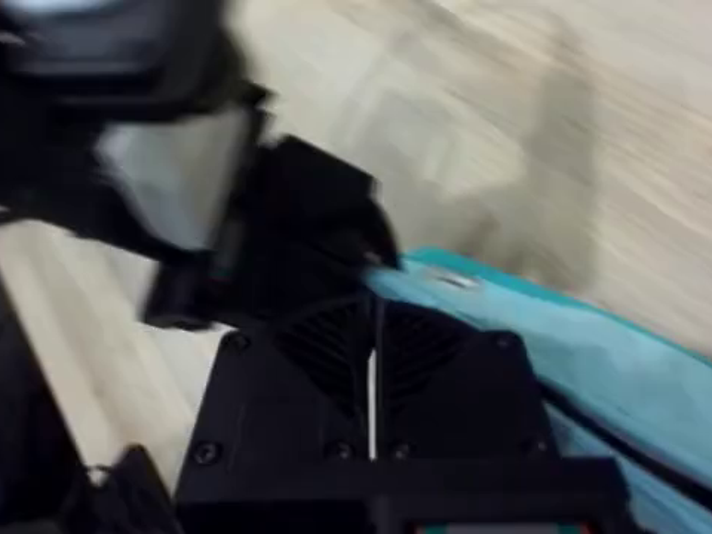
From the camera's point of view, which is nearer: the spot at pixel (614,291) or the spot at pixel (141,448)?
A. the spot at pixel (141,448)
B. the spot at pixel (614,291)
B
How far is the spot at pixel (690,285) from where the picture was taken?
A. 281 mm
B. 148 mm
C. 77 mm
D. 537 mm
A
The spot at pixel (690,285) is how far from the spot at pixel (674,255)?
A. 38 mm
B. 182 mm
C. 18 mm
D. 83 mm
C
